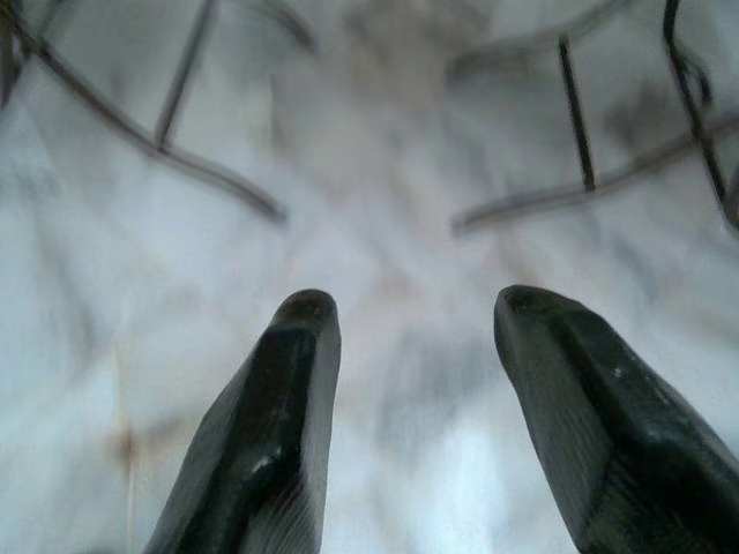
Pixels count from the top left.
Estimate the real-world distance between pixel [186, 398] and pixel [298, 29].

Approximately 33.1 inches.

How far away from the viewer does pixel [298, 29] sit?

Approximately 42.0 inches.

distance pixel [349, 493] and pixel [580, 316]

Approximately 25.4 inches.

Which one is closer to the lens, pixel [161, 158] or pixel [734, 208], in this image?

Pixel [734, 208].

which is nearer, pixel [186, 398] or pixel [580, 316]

Pixel [580, 316].

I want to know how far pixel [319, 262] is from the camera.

Approximately 32.0 inches.

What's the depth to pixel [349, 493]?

Approximately 25.4 inches.

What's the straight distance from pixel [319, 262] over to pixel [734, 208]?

Approximately 26.4 inches.

